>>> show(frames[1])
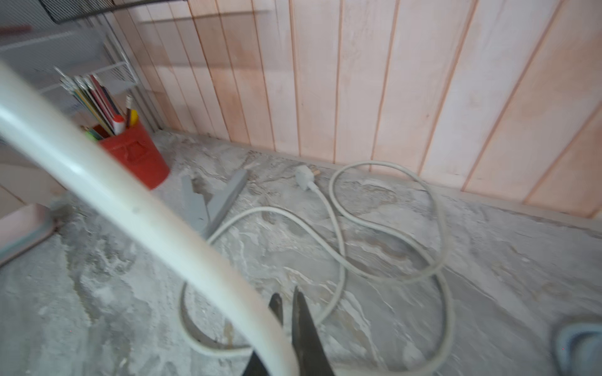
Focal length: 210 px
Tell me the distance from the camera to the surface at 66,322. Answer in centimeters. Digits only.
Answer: 26.3
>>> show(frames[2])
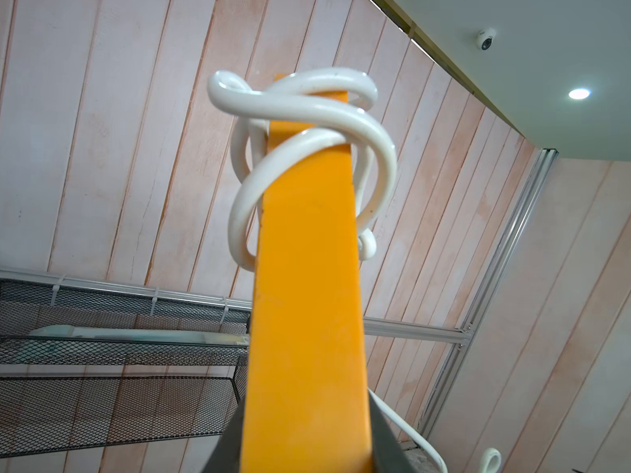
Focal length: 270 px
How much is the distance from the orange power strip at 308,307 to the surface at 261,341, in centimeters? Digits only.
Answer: 1.4
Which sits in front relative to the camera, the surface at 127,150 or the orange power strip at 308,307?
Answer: orange power strip at 308,307
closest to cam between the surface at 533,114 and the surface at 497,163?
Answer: surface at 533,114
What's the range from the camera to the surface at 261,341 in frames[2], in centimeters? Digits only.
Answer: 6.6
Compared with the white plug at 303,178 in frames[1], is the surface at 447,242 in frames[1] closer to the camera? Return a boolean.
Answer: true
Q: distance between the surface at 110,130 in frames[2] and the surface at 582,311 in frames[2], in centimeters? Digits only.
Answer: 102.5
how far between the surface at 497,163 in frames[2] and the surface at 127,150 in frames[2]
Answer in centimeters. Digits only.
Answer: 84.5
